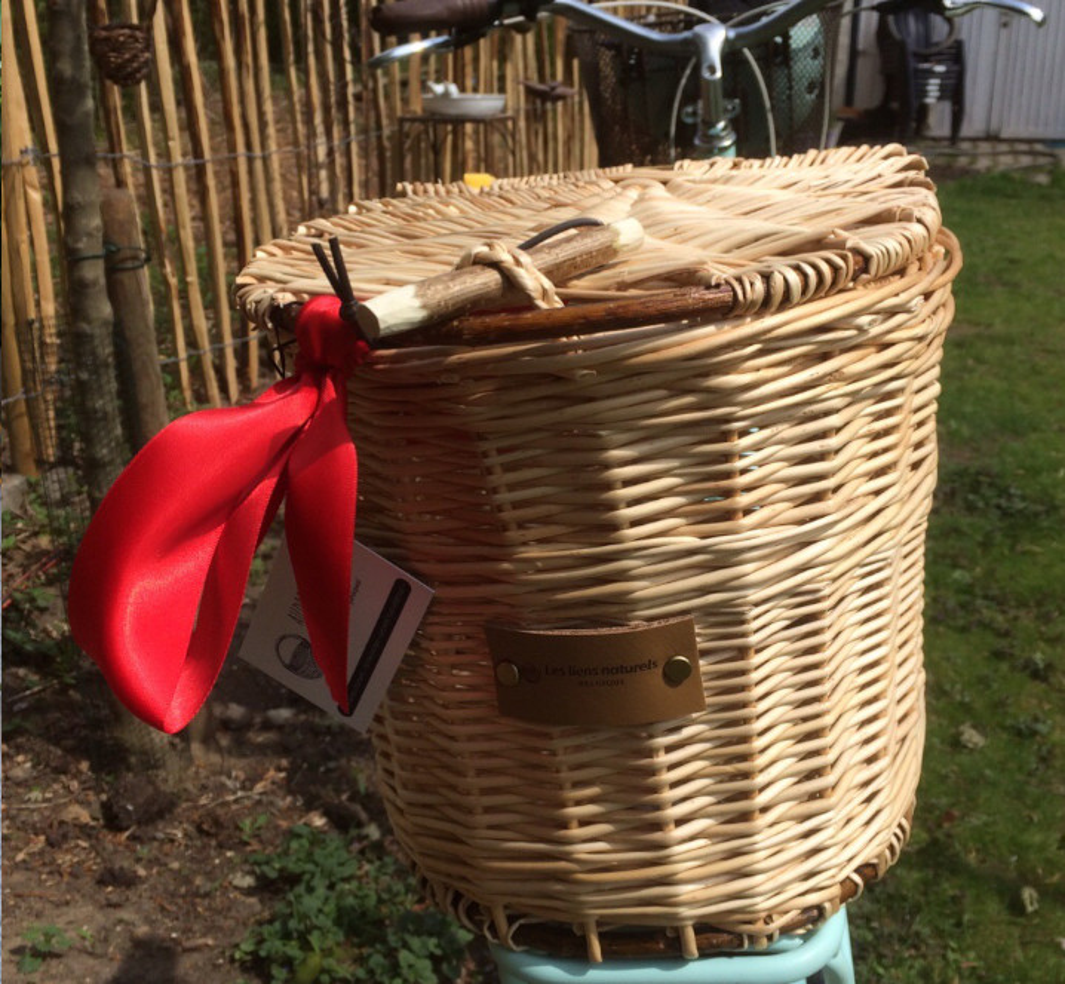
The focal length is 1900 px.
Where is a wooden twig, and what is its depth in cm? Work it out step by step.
Location: (493, 281)
Edges: (359, 325), (641, 230)
Span in pixels = √((641 − 359)² + (325 − 230)²) = 298 px
Actual span ≈ 10.6 cm
Distance from the camera = focal length × actual span ÷ span in pixels = 1900 × 10.6 ÷ 298 = 67.6 cm
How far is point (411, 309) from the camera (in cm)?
67.1
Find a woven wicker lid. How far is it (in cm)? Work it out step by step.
Location: (674, 211)
Edges: (258, 253), (935, 211)
Span in pixels = √((935 − 258)² + (253 − 211)²) = 678 px
Actual span ≈ 28.6 cm
Distance from the camera = focal length × actual span ÷ span in pixels = 1900 × 28.6 ÷ 678 = 80.1 cm
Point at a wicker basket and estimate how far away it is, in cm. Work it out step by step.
Location: (659, 533)
Edges: (635, 949), (683, 165)
Span in pixels = √((683 − 635)² + (949 − 165)²) = 785 px
Actual span ≈ 31.3 cm
Distance from the camera = focal length × actual span ÷ span in pixels = 1900 × 31.3 ÷ 785 = 75.8 cm
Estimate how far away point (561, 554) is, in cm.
71.9
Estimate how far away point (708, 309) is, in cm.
68.4
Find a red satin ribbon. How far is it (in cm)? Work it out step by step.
Location: (217, 532)
Edges: (116, 692), (356, 339)
Span in pixels = √((356 − 116)² + (692 − 339)²) = 427 px
Actual span ≈ 15.9 cm
Distance from the camera = focal length × actual span ÷ span in pixels = 1900 × 15.9 ÷ 427 = 70.7 cm
